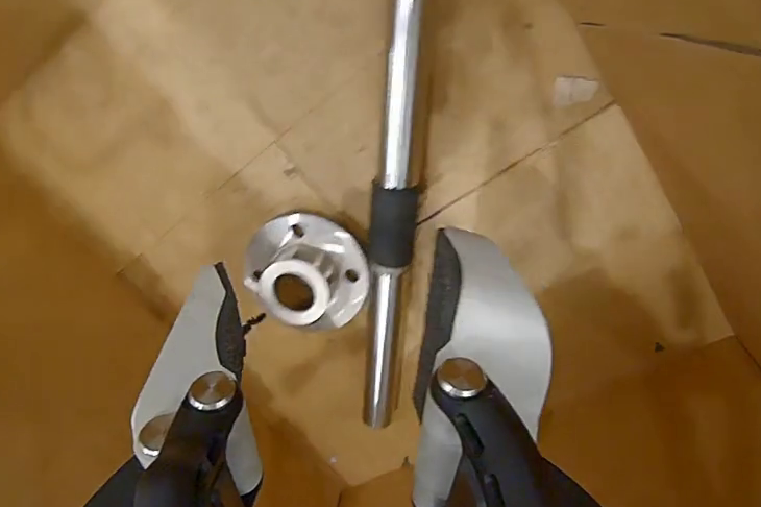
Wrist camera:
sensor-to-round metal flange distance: 21.2 centimetres
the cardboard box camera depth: 18.2 centimetres
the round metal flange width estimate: 5.6 centimetres
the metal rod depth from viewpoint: 16.3 centimetres
